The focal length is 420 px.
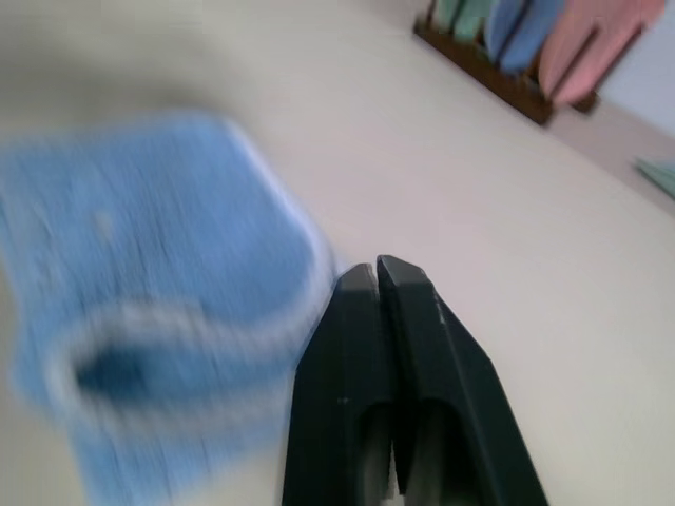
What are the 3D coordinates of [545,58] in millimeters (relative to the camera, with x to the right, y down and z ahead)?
(210, -190, 405)

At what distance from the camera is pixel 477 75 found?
46.3 centimetres

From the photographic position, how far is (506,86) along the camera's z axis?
1.440 feet

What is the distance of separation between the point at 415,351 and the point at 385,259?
2.9 centimetres

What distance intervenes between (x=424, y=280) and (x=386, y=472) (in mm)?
33

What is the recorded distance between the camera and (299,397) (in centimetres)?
6.1

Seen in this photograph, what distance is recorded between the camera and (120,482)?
0.404ft

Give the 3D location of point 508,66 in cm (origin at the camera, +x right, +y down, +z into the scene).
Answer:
(18.4, -19.3, 42.9)

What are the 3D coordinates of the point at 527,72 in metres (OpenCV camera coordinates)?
(0.200, -0.184, 0.421)

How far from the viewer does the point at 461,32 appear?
1.493 feet

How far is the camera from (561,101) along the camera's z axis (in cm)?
42.0

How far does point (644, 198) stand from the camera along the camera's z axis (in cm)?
37.6

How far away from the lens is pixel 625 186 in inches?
15.13

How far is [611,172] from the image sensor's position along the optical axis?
0.40m

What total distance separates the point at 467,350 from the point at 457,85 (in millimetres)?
450
